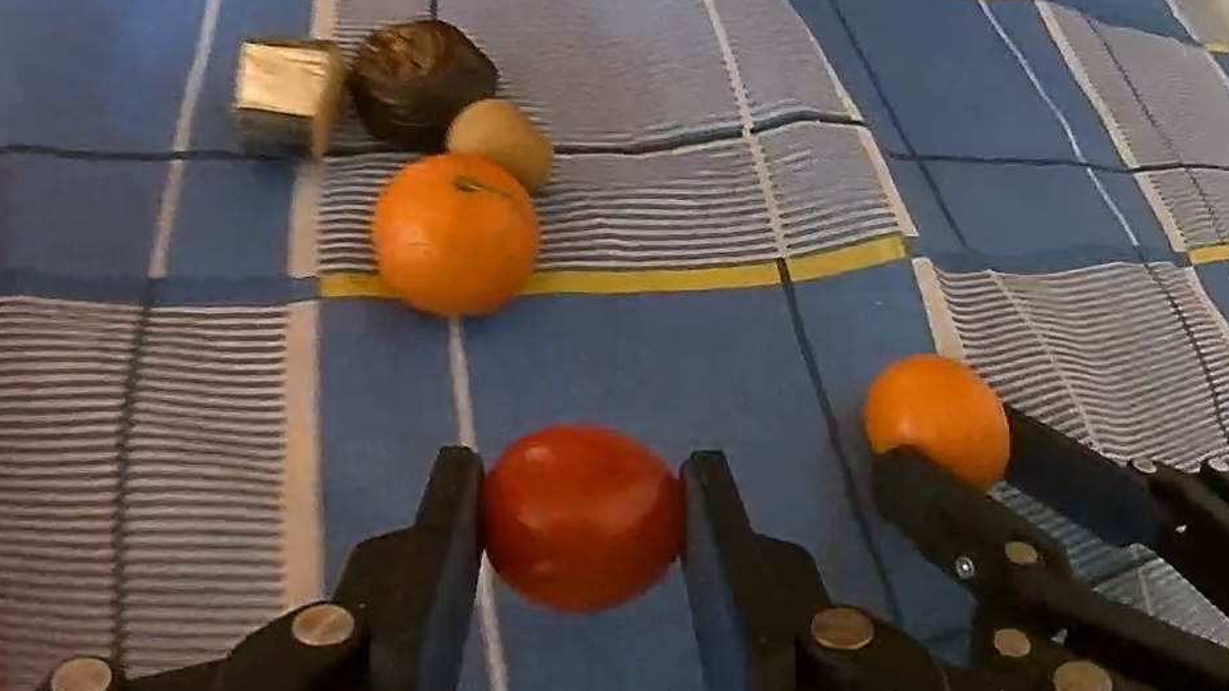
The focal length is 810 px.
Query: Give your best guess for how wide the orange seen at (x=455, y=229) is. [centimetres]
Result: 3.9 cm
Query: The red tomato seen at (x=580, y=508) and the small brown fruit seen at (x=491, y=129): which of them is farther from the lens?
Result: the small brown fruit
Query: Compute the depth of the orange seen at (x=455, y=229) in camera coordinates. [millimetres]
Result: 181 mm
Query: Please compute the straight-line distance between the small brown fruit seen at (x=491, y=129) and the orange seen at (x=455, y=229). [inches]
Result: 1.6 in
